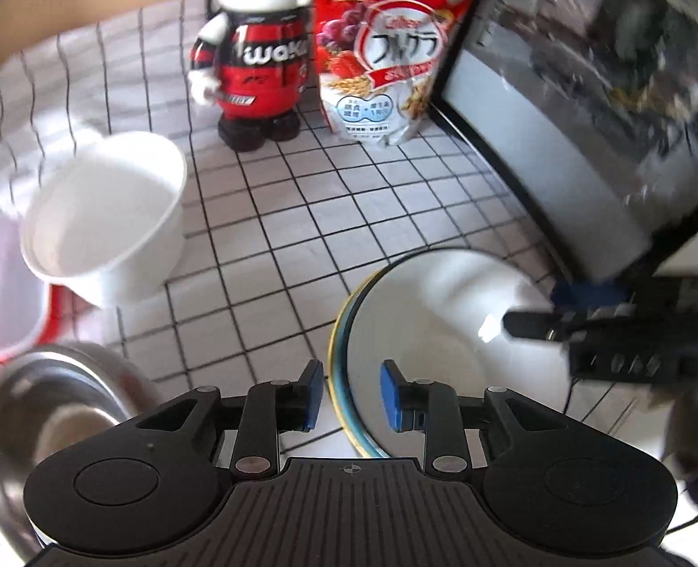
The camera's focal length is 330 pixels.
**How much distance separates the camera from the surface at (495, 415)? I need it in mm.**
77 millimeters.

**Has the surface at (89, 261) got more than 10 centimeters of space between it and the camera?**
Yes.

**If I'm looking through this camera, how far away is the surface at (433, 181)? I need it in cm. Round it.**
37 centimeters.

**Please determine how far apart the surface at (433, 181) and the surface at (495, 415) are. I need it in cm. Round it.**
33 centimeters.

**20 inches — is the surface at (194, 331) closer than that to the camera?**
Yes.

